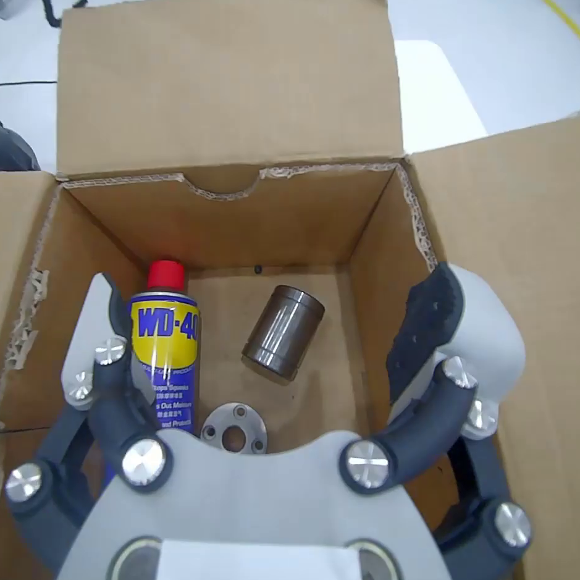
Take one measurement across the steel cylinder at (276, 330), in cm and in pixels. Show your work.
Real size ≈ 4.9 cm
Opposite edges: (257, 320), (308, 346)
Size in the image = sqrt((308 - 257)^2 + (346 - 320)^2) = 57 px
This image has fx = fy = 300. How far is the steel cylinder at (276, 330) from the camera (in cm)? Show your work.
Distance = focal length * real size / size in the image = 300 * 4.9 / 57 = 25.8 cm
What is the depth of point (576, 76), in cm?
138.9
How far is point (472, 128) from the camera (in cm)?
40.1
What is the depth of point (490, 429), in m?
0.07
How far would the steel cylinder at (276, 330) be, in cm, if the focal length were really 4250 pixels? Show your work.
Distance = focal length * real size / size in the image = 4250 * 4.9 / 57 = 365.4 cm
